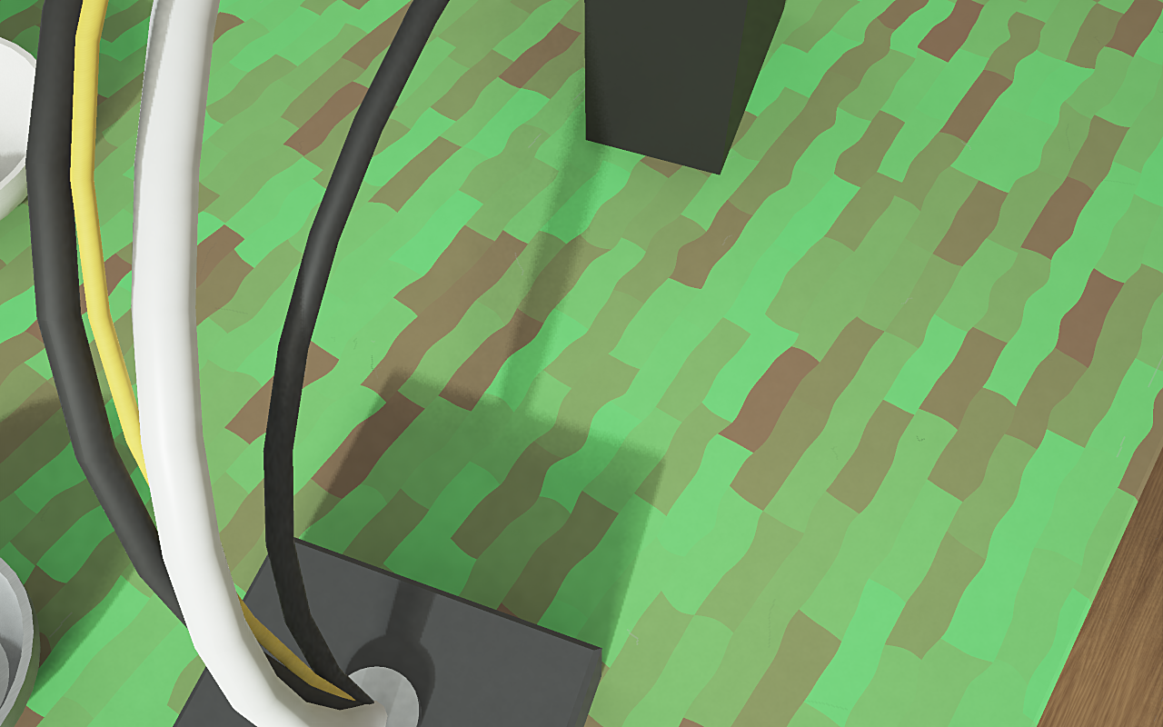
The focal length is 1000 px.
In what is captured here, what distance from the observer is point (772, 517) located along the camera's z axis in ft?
1.184

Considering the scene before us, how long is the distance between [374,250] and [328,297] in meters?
0.029

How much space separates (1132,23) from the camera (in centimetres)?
49.5

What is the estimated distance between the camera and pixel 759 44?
0.440 meters

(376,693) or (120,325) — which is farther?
(120,325)

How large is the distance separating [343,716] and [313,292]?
0.115 meters

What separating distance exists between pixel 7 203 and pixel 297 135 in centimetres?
12.2

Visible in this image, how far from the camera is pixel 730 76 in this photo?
395 millimetres

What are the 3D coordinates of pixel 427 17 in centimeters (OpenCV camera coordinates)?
(-3.2, -7.2, 20.8)

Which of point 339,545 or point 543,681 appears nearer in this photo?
point 543,681

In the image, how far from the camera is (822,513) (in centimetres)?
36.1

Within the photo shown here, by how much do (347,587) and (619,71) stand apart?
233 mm

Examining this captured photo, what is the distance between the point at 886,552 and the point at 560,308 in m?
0.157

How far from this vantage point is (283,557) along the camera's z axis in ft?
0.767

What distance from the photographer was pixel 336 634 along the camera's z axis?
0.991 feet

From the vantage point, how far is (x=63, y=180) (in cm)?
16.3

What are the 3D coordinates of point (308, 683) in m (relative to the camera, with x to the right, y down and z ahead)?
(-0.068, 0.080, 0.251)

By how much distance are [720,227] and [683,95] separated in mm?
58

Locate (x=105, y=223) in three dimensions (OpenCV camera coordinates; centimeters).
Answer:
(-20.6, -6.1, 43.5)

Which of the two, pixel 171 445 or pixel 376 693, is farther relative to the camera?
pixel 376 693

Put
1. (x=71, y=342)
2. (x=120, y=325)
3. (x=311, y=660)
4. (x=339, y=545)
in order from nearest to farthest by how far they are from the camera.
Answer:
(x=71, y=342)
(x=311, y=660)
(x=339, y=545)
(x=120, y=325)

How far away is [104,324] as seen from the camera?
0.550 ft

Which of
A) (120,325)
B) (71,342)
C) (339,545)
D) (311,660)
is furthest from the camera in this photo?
(120,325)
